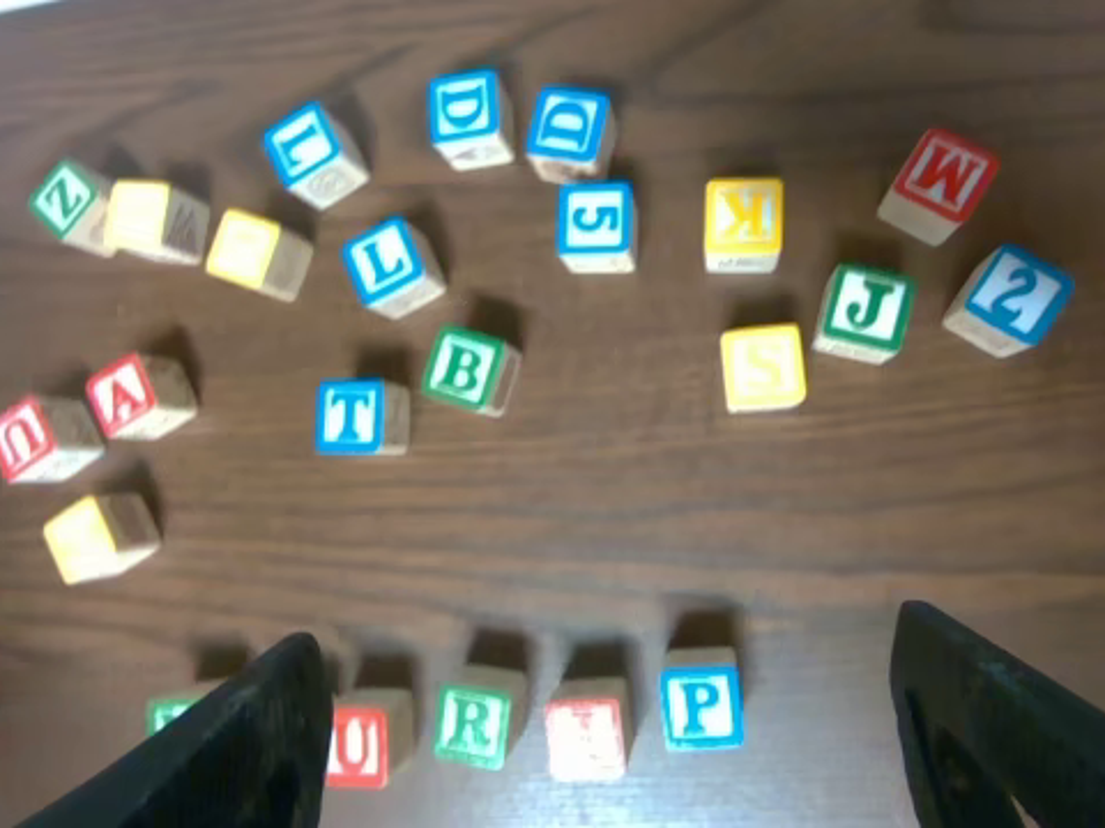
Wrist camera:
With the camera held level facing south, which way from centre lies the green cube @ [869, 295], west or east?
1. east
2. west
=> 2. west
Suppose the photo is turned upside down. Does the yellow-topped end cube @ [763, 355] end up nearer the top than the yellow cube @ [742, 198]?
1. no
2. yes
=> 2. yes
